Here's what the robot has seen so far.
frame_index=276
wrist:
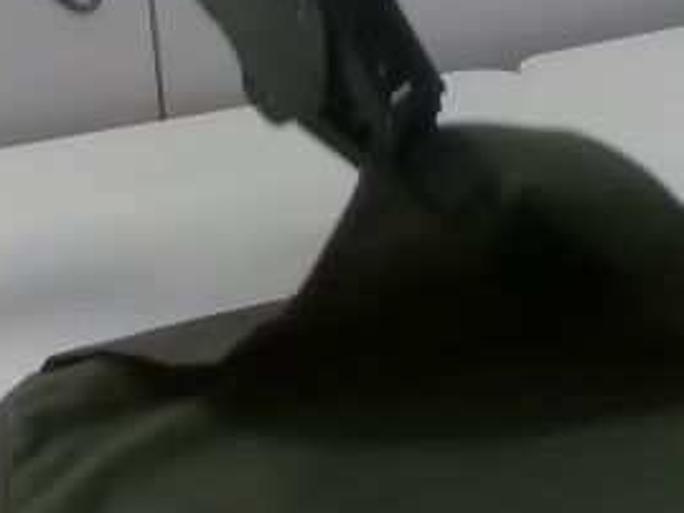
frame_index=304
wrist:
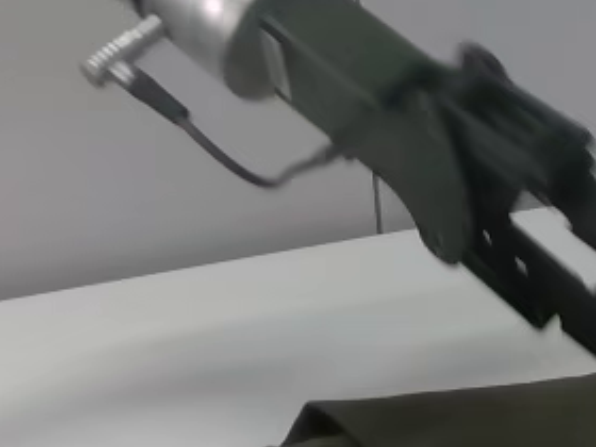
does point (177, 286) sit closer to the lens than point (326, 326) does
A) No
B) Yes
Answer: A)
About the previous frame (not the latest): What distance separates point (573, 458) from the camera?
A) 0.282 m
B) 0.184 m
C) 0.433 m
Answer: C)
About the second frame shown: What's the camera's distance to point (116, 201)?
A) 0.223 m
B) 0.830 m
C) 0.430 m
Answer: B)
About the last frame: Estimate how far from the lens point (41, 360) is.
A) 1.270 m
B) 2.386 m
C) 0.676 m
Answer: C)
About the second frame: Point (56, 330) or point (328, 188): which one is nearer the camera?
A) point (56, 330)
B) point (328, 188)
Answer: A)
